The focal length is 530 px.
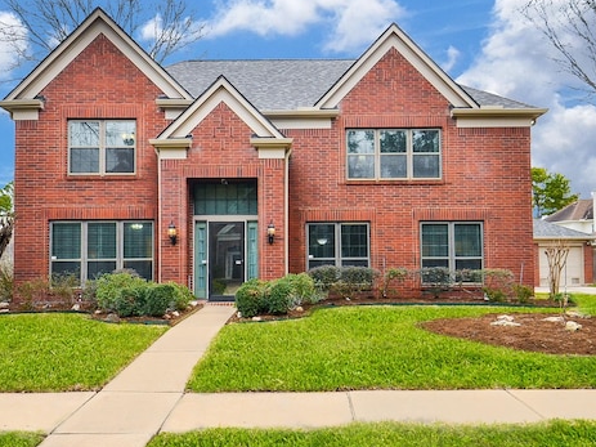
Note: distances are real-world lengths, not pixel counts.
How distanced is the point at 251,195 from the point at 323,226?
2.35 metres

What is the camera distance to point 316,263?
1568 centimetres

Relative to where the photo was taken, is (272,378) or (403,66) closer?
(272,378)

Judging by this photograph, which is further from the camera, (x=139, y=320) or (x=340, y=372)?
(x=139, y=320)

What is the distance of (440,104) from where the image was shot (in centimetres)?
1572

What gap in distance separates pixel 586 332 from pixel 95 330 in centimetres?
858

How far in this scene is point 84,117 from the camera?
15346 mm

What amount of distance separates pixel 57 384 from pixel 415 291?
35.7 feet

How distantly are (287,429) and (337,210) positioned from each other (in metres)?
10.9

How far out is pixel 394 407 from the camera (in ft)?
18.6

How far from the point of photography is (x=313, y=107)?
15407 mm

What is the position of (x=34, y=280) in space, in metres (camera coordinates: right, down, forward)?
(-7.31, 1.56, 14.82)

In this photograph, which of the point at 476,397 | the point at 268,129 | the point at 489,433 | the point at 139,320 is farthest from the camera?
the point at 268,129

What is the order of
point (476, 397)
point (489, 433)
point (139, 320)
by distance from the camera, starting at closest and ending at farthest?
point (489, 433), point (476, 397), point (139, 320)

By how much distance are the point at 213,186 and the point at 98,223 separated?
353 cm

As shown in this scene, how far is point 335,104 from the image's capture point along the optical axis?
51.2ft

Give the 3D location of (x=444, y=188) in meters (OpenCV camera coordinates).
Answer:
(4.32, -1.03, 15.67)

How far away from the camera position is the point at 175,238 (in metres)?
14.2

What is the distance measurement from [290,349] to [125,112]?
10132 mm

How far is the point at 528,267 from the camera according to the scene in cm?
1555

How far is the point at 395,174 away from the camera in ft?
51.9

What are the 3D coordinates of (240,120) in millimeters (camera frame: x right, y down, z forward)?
(-1548, -2755, 14161)

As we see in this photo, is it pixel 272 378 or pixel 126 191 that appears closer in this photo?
pixel 272 378
